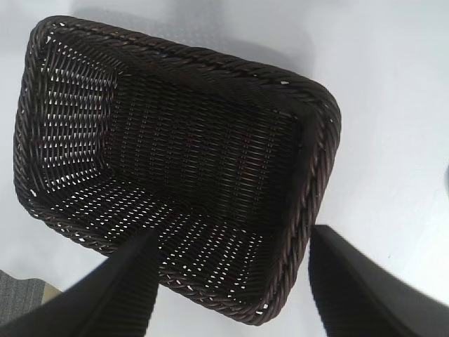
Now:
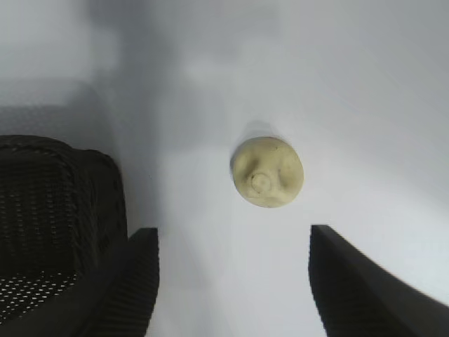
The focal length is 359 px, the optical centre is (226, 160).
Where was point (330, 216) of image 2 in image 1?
out of view
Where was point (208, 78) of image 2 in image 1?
out of view
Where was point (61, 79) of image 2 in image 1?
[281, 25]
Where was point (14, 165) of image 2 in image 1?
[201, 98]
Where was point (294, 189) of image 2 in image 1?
out of view
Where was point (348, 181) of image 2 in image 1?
out of view
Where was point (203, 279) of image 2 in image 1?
hidden
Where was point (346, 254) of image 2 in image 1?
on the gripper
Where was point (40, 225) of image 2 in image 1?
[207, 165]
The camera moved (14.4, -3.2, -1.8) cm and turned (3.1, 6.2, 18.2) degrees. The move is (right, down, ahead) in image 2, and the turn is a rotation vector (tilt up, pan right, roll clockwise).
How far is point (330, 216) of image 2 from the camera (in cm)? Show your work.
In image 1: out of view, so can't triangulate
Estimated depth ≈ 32.6 cm
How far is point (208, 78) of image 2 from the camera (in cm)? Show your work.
In image 1: out of view, so can't triangulate
Estimated depth ≈ 33.9 cm
